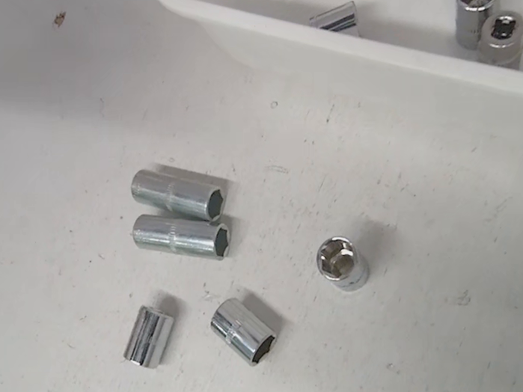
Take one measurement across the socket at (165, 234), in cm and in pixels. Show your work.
Physical size: about 4.8 cm
Edge pixels: (132, 230), (228, 242)
Size in the image = sqrt((228 - 132)^2 + (242 - 230)^2) = 97 px
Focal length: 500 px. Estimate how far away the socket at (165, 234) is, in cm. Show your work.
Distance from the camera = focal length * physical size / size in the image = 500 * 4.8 / 97 = 24.7 cm
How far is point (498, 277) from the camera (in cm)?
18.9
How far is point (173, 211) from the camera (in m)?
0.25
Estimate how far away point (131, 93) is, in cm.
27.7
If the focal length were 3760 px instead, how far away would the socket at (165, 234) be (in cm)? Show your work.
Distance from the camera = focal length * physical size / size in the image = 3760 * 4.8 / 97 = 186.1 cm
